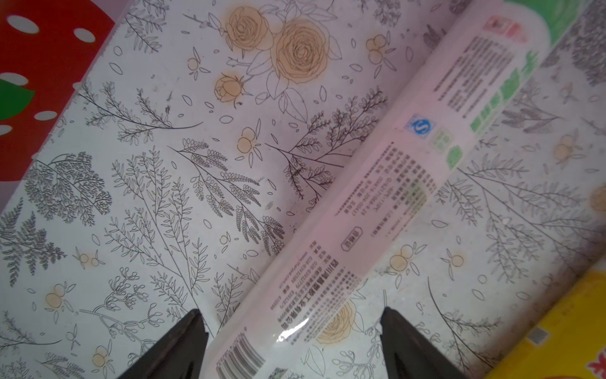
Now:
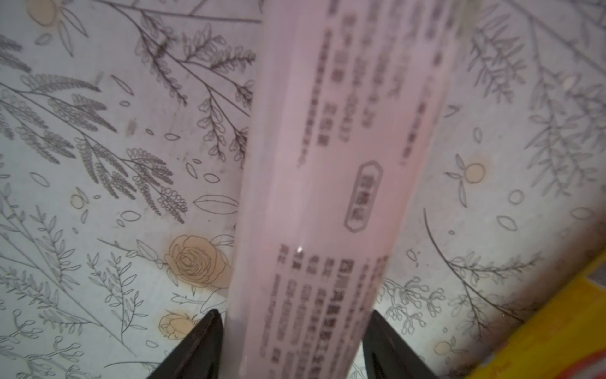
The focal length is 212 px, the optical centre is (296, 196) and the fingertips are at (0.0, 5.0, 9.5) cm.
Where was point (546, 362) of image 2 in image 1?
out of view
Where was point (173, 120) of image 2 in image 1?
[293, 205]
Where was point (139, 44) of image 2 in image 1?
[286, 168]
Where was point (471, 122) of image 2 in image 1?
[454, 232]
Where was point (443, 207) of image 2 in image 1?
[440, 278]
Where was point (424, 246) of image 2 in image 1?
[427, 301]
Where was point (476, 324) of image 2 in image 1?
[462, 365]
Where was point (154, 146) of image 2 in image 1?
[279, 217]
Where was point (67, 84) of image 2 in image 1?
[243, 179]
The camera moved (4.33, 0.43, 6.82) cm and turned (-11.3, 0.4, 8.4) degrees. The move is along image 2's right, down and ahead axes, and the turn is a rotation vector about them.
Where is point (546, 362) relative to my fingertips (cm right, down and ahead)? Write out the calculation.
Same point in image 1: out of view, so can't triangulate
Depth ≈ 8.7 cm
Right of the camera ≈ 10.4 cm
Down from the camera ≈ 6.3 cm
From the fingertips = (right, down, depth) - fingertips = (10.4, 6.3, 8.7) - (0.0, 5.0, 9.5) = (10.4, 1.3, -0.8) cm
Between the fingers? no
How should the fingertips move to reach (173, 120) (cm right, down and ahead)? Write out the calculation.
Same point in image 1: (293, 205)
Lens distortion: small
Without the rotation = (293, 205) rotated by (11.3, -0.4, -8.4) degrees = (290, 164)
Parallax in x = 290 - 173 = 117 px
Pixels from centre = 290 - 296 = -6 px
Depth = (focal length × move right - pixels from centre × move ahead) / parallax = (212 × 4.33 - (-6) × 6.82) / 117 = (917.96 - (-40.92)) / 117 = 958.88 / 117 = 8.2 cm
Right of the camera ≈ -4.7 cm
Down from the camera ≈ -2.7 cm
From the fingertips = (right, down, depth) - fingertips = (-4.7, -2.7, 8.2) - (0.0, 5.0, 9.5) = (-4.7, -7.7, -1.3) cm
Between the fingers? no
